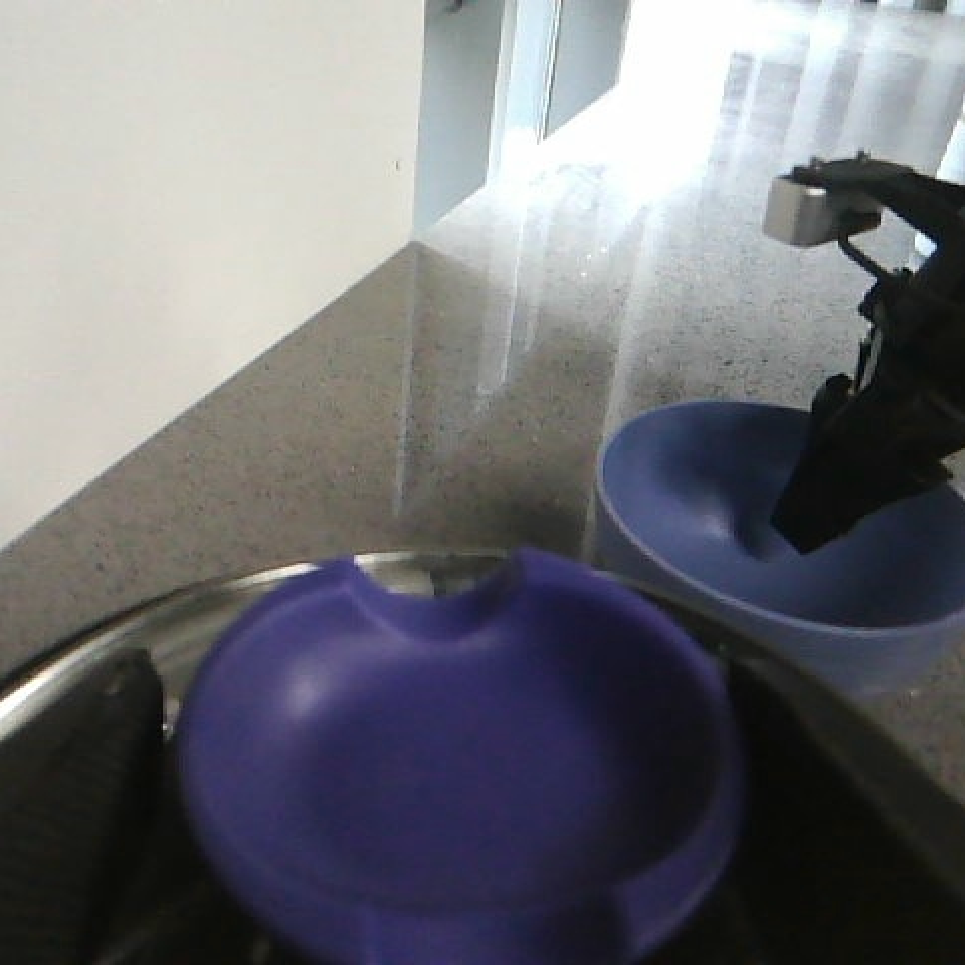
left/right shift for the light blue bowl at (710,501) = 4.9 inches to the right
fingertips to the light blue bowl at (710,501) along approach axis = 12.4 inches
